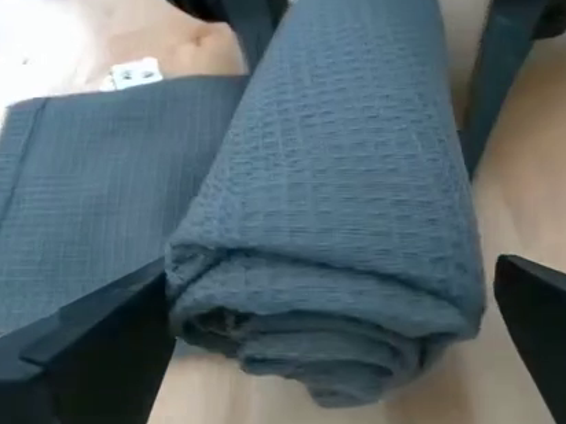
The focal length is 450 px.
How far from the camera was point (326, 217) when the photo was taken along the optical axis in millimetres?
84

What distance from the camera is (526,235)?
12.9 cm

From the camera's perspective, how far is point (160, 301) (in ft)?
0.30

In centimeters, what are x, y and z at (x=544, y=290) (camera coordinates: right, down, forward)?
(5.2, 1.6, 8.6)

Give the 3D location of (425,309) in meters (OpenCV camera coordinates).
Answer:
(0.026, 0.018, 0.080)

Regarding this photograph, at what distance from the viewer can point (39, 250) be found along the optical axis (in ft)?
0.55

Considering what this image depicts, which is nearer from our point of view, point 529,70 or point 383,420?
point 383,420

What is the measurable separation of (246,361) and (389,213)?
0.04 meters

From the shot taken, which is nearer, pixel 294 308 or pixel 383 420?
pixel 294 308

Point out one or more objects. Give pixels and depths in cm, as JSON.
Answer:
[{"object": "towel", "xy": [337, 190], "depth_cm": 8.7}]

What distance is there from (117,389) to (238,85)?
0.480ft

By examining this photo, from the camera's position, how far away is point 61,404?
0.06 m

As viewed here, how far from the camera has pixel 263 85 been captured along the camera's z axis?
106mm

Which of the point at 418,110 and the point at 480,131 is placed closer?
the point at 418,110

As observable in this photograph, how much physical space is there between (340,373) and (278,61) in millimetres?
75

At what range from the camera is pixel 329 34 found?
110 millimetres

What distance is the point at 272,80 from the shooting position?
0.346 ft

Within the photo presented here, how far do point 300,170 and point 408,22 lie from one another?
57 millimetres
